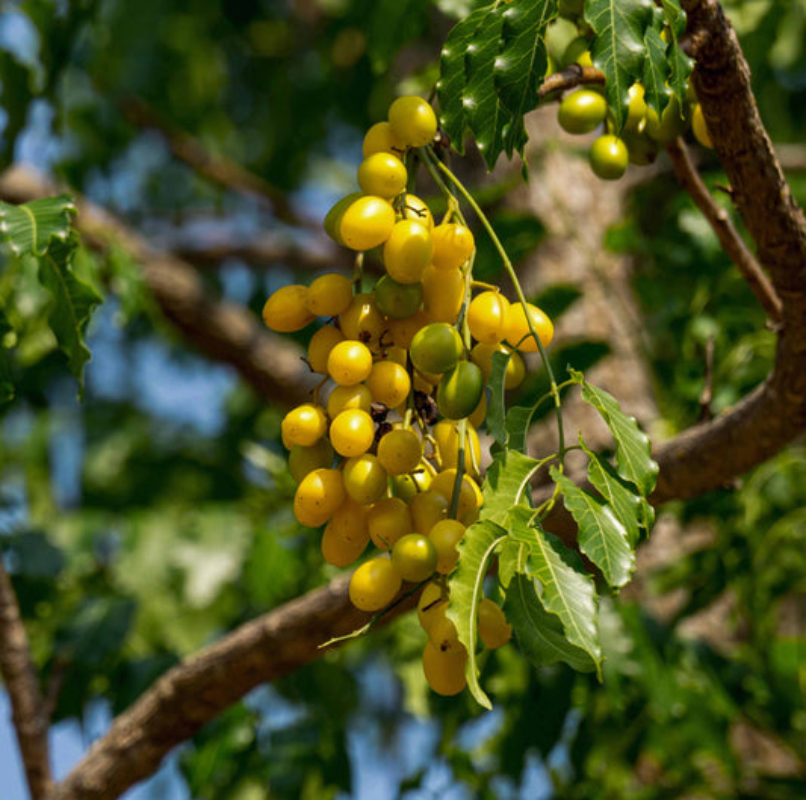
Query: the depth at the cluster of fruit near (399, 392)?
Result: ~38.3 centimeters.
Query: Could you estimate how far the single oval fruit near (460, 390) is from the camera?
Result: ~36.6 centimeters.
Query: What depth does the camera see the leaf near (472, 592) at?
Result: ~34.0 centimeters.
